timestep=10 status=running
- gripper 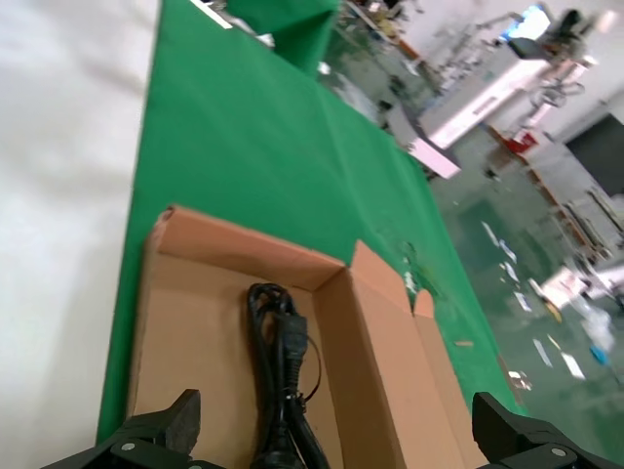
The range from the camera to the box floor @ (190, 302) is 291 mm.
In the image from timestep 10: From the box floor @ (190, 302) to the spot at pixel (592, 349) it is 4322 mm.
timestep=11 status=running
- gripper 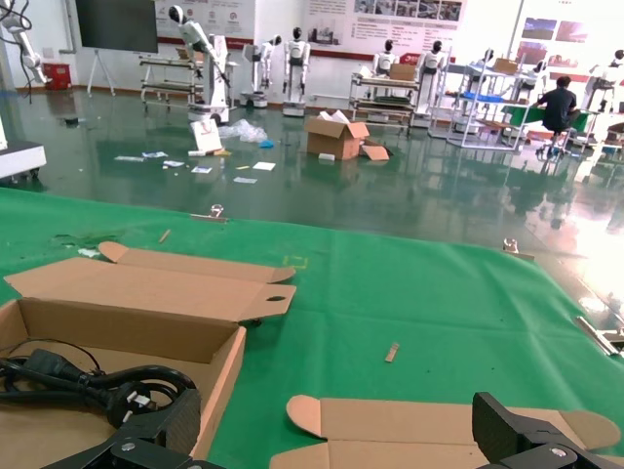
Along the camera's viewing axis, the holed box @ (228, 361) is 335 mm out.
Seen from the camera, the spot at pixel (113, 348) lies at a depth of 408 mm.
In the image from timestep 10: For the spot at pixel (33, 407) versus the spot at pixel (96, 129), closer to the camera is the spot at pixel (33, 407).
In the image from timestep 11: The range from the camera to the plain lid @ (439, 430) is 351 mm.
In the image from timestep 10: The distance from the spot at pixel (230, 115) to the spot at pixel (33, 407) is 369 mm.
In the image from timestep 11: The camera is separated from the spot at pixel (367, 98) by 5469 mm.
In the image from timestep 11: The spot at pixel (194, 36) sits 4692 mm from the camera.
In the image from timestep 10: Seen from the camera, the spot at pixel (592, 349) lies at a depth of 3524 mm.
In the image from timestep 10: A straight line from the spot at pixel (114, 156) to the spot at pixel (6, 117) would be 74 mm long.
